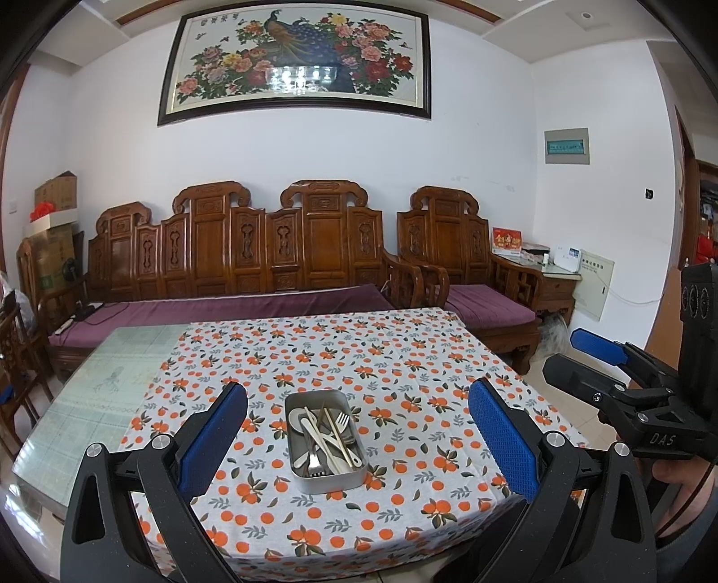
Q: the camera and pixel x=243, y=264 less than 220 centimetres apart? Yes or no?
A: yes
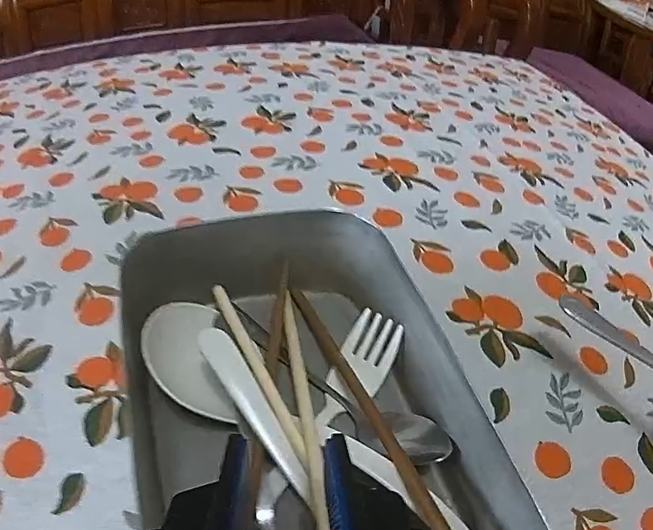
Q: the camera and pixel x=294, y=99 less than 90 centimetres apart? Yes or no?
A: yes
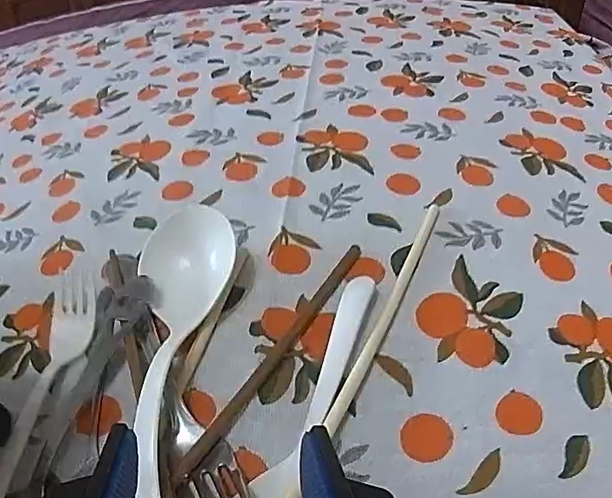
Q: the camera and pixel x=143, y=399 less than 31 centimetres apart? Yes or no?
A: yes
